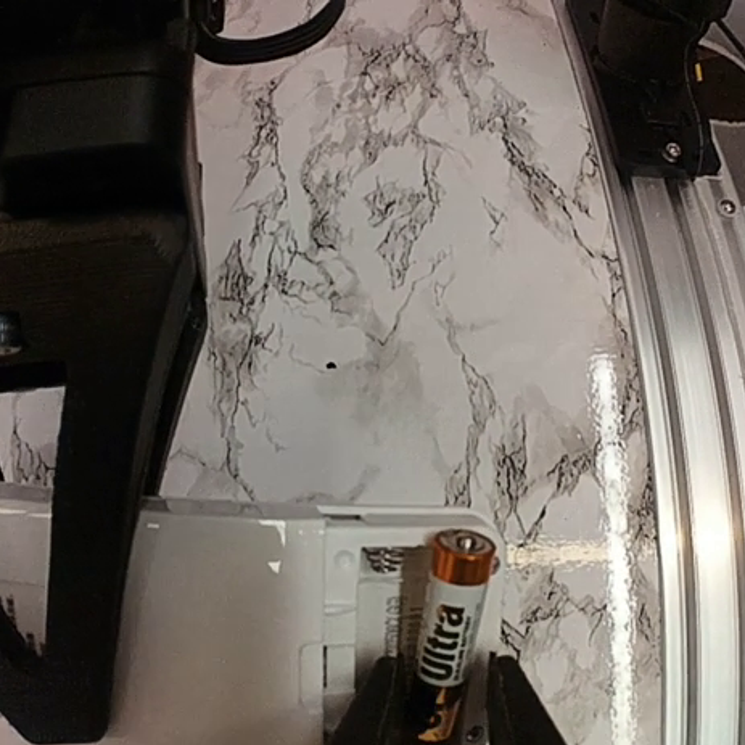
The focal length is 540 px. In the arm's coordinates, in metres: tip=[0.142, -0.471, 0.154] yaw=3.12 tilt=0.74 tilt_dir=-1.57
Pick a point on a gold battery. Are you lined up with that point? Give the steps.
Gold battery: pixel (460, 554)
Spot straight below the gripper: (447, 679)
Offset right in the image ~ 0.003 m
Offset up in the image ~ 0.024 m
Image right, in the arm's axes = (cos(yaw), sin(yaw)) = (cos(3.12), sin(3.12)) = (-1.000, 0.022)
Image up, in the arm's axes = (-sin(yaw), cos(yaw)) = (-0.022, -1.000)
Move = offset right * image right + offset up * image up = 0.003 * (-1.000, 0.022) + 0.024 * (-0.022, -1.000) = (-0.004, -0.024) m
New position = tip + move = (0.142, -0.471) + (-0.004, -0.024) = (0.138, -0.495) m
Distance to move = sqrt((-0.004)**2 + (-0.024)**2) = 0.024 m
Lined up (within 0.02 m)? 0.024 >= 0.02, so no
